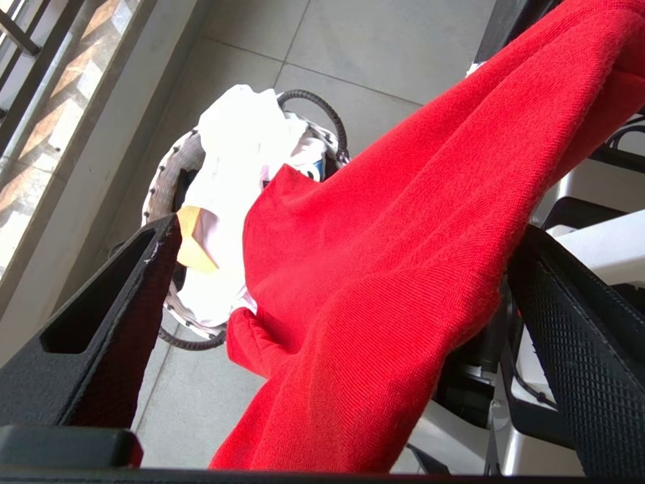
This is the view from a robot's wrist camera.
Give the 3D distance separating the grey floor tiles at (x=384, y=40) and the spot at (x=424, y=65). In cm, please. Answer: About 12.4 cm
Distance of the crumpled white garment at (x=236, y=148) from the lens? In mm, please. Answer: About 691 mm
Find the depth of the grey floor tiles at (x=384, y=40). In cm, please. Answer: About 115.4 cm
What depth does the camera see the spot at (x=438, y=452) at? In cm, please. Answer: About 69.6 cm
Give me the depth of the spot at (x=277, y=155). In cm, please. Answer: About 69.1 cm
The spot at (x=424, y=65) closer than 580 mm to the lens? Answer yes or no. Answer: No
